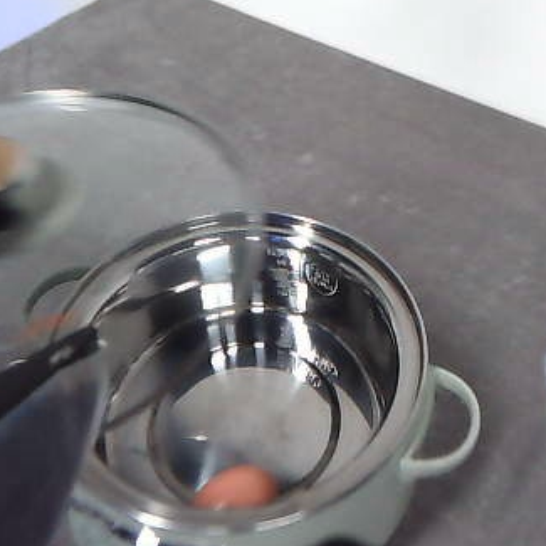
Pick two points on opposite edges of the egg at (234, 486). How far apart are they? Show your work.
True size ≈ 4.6 cm
Endpoints: (202, 486), (278, 486)
Apparent size = 278 - 202 = 76 px
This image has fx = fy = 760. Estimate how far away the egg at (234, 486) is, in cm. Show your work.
Depth = focal length × true size / apparent size = 760 × 4.6 / 76 = 46.0 cm
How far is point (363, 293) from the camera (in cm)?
52.1
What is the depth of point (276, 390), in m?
0.573
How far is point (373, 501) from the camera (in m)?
0.429
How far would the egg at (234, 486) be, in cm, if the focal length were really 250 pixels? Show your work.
Depth = focal length × true size / apparent size = 250 × 4.6 / 76 = 15.1 cm
